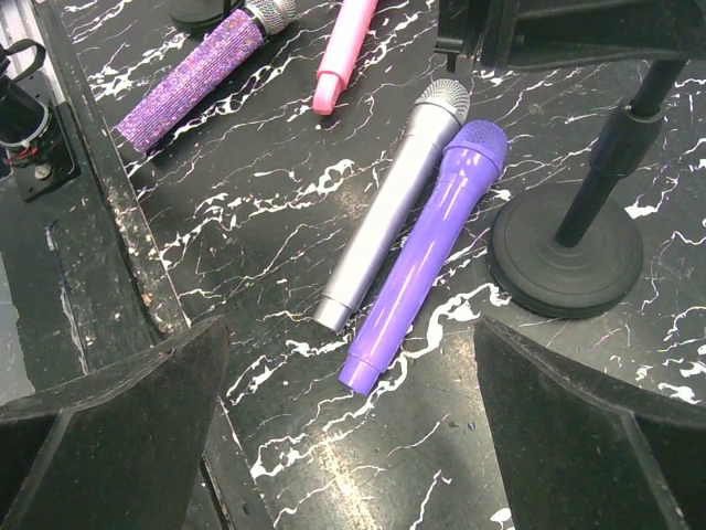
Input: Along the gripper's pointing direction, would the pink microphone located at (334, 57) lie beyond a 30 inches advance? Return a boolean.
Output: False
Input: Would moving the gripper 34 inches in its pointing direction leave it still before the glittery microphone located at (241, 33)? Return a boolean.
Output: False
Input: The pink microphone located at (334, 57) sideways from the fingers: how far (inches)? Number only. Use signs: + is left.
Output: 0.7
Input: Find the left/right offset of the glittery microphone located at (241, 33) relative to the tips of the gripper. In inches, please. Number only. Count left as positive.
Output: 4.7
